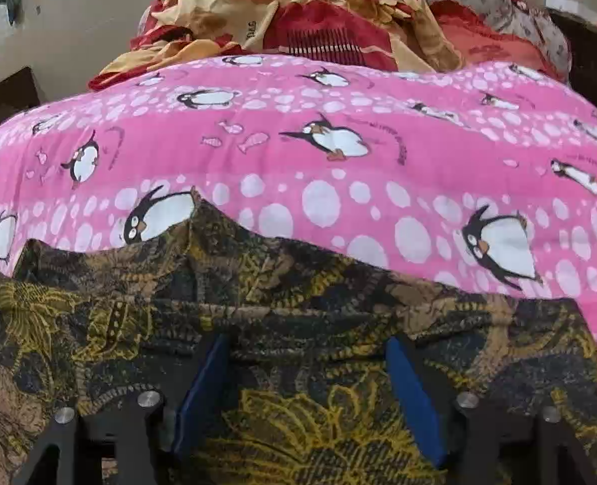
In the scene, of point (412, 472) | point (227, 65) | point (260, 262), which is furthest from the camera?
point (227, 65)

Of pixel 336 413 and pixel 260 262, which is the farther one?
pixel 260 262

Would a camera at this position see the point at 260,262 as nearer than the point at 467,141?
Yes

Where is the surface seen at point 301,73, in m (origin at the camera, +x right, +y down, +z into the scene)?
(0.002, -0.173, 0.282)

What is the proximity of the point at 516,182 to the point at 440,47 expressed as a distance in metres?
0.58

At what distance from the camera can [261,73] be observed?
0.29 m

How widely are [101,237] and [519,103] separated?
15.52 inches

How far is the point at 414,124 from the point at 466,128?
0.153 feet

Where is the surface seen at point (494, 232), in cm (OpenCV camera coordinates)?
(11.0, -0.7, 14.7)

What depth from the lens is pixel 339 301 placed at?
0.12m

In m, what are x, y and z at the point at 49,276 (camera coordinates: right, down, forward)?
(-0.146, 0.017, 0.135)

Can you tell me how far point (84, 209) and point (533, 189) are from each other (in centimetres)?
29.7

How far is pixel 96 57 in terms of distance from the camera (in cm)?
99.7

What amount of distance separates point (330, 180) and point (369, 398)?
10.4cm

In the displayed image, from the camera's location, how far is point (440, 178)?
15.9 cm

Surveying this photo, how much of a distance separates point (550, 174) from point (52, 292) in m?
0.32

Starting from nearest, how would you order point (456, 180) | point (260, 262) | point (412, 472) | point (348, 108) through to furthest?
point (412, 472)
point (260, 262)
point (456, 180)
point (348, 108)

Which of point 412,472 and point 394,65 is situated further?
point 394,65

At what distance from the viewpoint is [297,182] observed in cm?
15.6

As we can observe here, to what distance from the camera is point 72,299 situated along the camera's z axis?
0.12 m

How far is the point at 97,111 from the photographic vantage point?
0.758ft

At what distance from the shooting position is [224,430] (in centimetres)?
8.8

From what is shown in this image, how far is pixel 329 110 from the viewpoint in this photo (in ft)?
0.69
